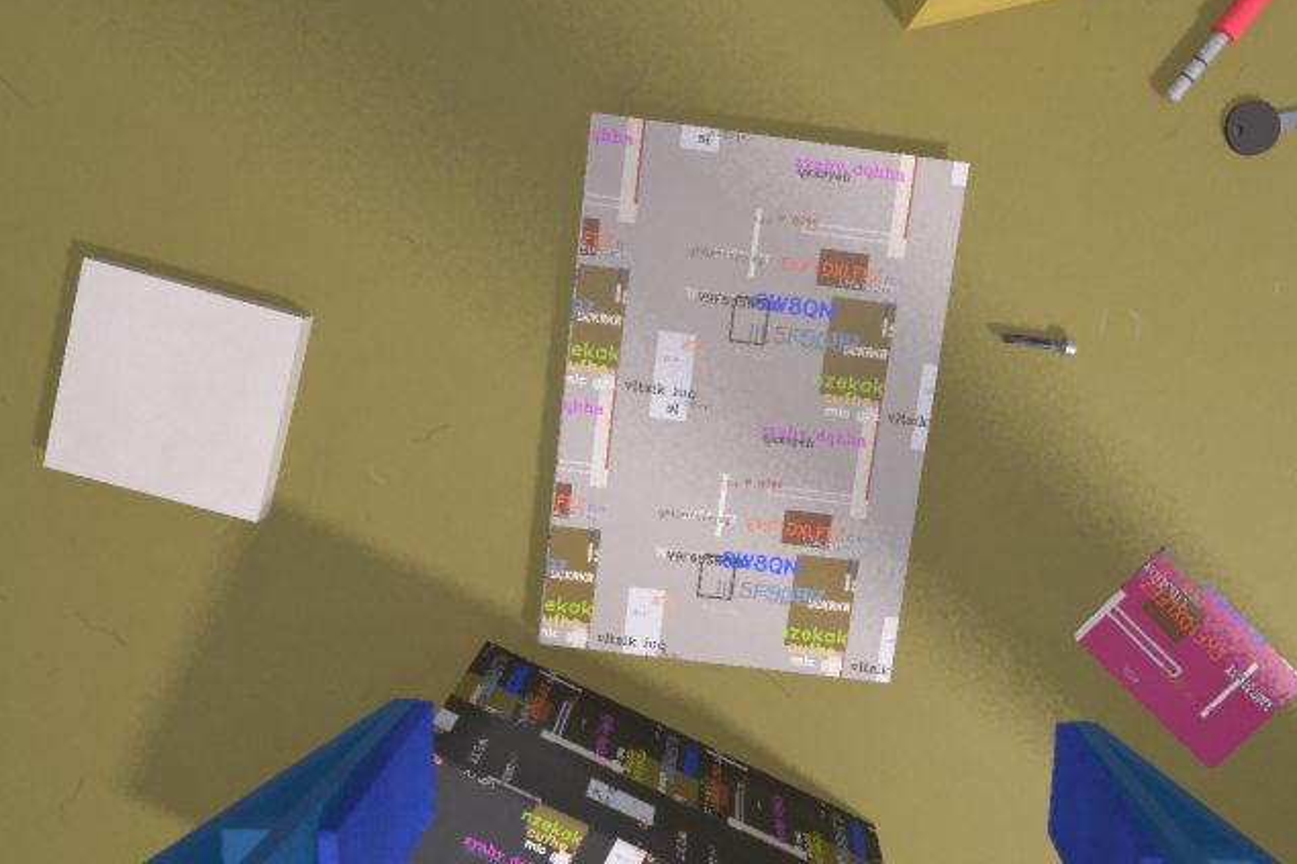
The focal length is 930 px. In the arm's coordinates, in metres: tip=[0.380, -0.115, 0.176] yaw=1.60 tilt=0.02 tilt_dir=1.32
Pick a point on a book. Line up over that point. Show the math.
Book: pixel (746, 397)
Going straight down, the gripper lands at: (744, 415)
Error right in the image ≈ 0.000 m
Error up in the image ≈ 0.007 m
Image right, in the arm's axes = (cos(yaw), sin(yaw)) = (cos(1.60), sin(1.60)) = (-0.029, 1.000)
Image up, in the arm's axes = (-sin(yaw), cos(yaw)) = (-1.000, -0.029)
Move = error right · image right + error up · image up = 0.000 · (-0.029, 1.000) + 0.007 · (-1.000, -0.029) = (-0.007, 0.000) m
Goal = tip + move = (0.380, -0.115) + (-0.007, 0.000) = (0.373, -0.115) m
Distance to move = √((-0.007)² + 0.000²) = 0.007 m
Lined up before the move (within 0.02 m)? 0.007 < 0.02, so yes
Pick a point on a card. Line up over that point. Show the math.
Card: pixel (1189, 658)
Going straight down, the gripper lands at: (744, 415)
Error right in the image ≈ 0.186 m
Error up in the image ≈ -0.097 m
Image right, in the arm's axes = (cos(yaw), sin(yaw)) = (cos(1.60), sin(1.60)) = (-0.029, 1.000)
Image up, in the arm's axes = (-sin(yaw), cos(yaw)) = (-1.000, -0.029)
Move = error right · image right + error up · image up = 0.186 · (-0.029, 1.000) + (-0.097) · (-1.000, -0.029) = (0.092, 0.189) m
Goal = tip + move = (0.380, -0.115) + (0.092, 0.189) = (0.472, 0.074) m
Distance to move = √(0.092² + 0.189²) = 0.210 m
Lined up before the move (within 0.02 m)? 0.210 ≥ 0.02, so no
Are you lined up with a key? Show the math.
Key: pixel (1265, 125)
Going straight down, the gripper lands at: (744, 415)
Error right in the image ≈ 0.193 m
Error up in the image ≈ 0.116 m
Image right, in the arm's axes = (cos(yaw), sin(yaw)) = (cos(1.60), sin(1.60)) = (-0.029, 1.000)
Image up, in the arm's axes = (-sin(yaw), cos(yaw)) = (-1.000, -0.029)
Move = error right · image right + error up · image up = 0.193 · (-0.029, 1.000) + 0.116 · (-1.000, -0.029) = (-0.122, 0.190) m
Goal = tip + move = (0.380, -0.115) + (-0.122, 0.190) = (0.258, 0.075) m
Distance to move = √((-0.122)² + 0.190²) = 0.226 m
Lined up (within 0.02 m)? 0.226 ≥ 0.02, so no
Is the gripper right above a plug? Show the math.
Plug: pixel (1224, 33)
Going straight down, the gripper lands at: (744, 415)
Error right in the image ≈ 0.172 m
Error up in the image ≈ 0.148 m
Image right, in the arm's axes = (cos(yaw), sin(yaw)) = (cos(1.60), sin(1.60)) = (-0.029, 1.000)
Image up, in the arm's axes = (-sin(yaw), cos(yaw)) = (-1.000, -0.029)
Move = error right · image right + error up · image up = 0.172 · (-0.029, 1.000) + 0.148 · (-1.000, -0.029) = (-0.153, 0.168) m
Goal = tip + move = (0.380, -0.115) + (-0.153, 0.168) = (0.227, 0.053) m
Distance to move = √((-0.153)² + 0.168²) = 0.227 m
Lined up (within 0.02 m)? 0.227 ≥ 0.02, so no
